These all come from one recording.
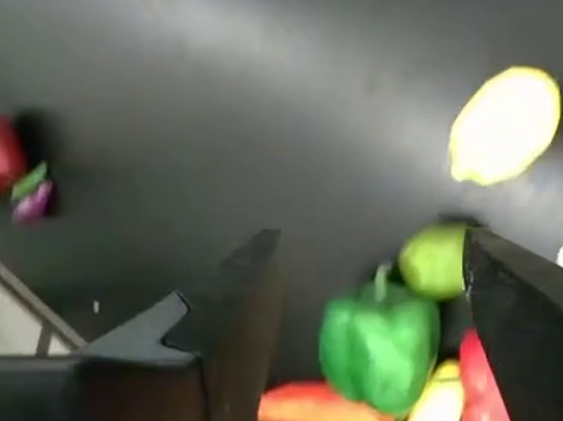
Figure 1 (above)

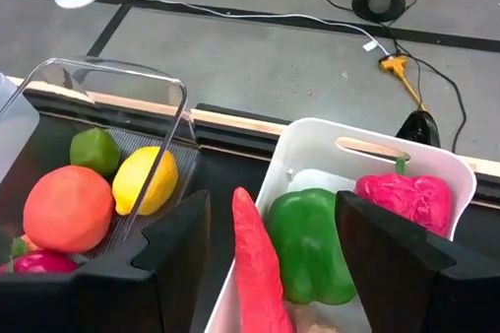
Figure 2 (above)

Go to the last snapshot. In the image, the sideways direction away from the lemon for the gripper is right.
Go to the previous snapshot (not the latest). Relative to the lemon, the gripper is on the left.
